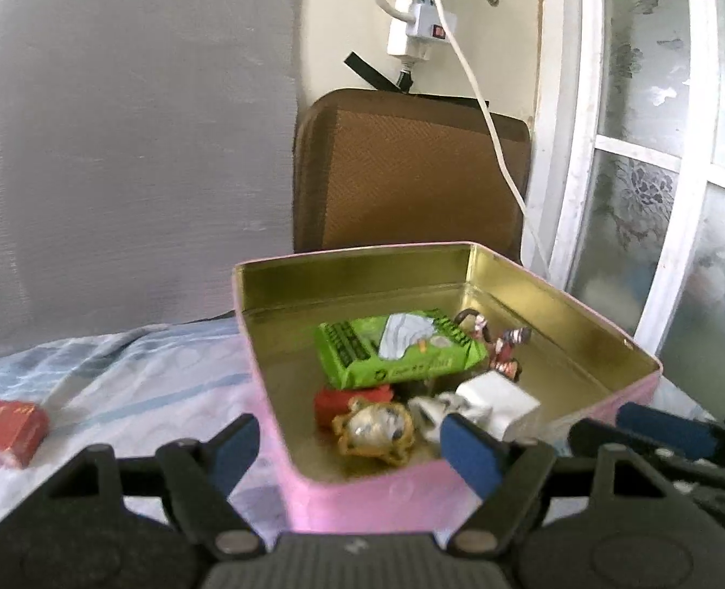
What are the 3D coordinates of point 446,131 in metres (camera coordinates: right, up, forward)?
(0.106, 0.207, 0.473)

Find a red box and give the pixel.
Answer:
[2, 431]

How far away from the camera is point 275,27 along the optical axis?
360 millimetres

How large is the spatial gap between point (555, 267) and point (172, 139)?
0.587 m

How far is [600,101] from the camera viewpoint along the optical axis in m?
0.486

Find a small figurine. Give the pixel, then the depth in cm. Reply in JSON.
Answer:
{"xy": [506, 347], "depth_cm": 33.3}

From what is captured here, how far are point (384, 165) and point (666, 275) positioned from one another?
1.251ft

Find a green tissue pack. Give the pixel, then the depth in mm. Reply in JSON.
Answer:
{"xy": [401, 356], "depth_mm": 294}

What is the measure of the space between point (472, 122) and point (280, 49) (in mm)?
261

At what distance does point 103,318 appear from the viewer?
40.2 cm

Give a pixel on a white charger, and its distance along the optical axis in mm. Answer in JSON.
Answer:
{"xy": [498, 404], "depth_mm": 272}

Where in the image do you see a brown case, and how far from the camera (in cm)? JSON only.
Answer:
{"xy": [411, 171], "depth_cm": 47.8}

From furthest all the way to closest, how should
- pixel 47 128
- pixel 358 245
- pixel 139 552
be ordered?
pixel 358 245, pixel 47 128, pixel 139 552

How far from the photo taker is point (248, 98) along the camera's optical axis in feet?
1.256

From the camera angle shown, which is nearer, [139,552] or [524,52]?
[139,552]

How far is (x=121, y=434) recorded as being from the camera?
25.6cm

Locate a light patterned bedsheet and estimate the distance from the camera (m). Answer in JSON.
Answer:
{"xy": [129, 388], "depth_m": 0.306}

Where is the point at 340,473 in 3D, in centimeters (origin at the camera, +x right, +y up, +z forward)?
(-1.5, -11.9, 24.9)

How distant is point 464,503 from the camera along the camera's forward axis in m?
0.199

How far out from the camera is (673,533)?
0.153 ft

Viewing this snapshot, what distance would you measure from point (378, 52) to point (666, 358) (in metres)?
0.539

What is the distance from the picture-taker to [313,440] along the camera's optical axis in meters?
0.278

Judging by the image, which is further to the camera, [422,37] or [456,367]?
[422,37]
